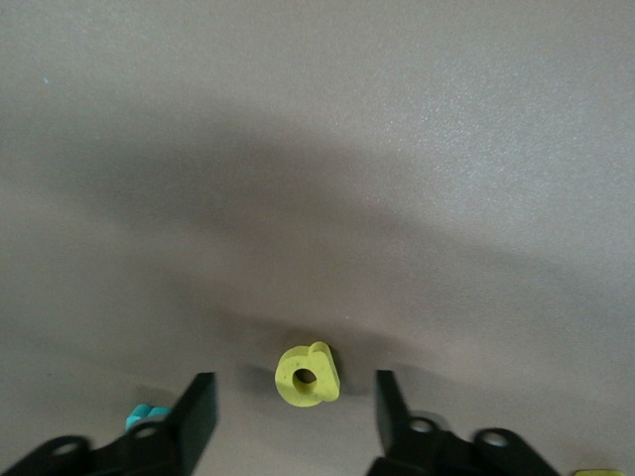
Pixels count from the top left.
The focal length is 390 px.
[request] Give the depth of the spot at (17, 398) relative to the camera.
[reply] 6.9 in
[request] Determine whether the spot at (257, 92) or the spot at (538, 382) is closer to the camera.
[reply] The spot at (257, 92)
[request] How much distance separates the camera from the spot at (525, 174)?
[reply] 5.6 in
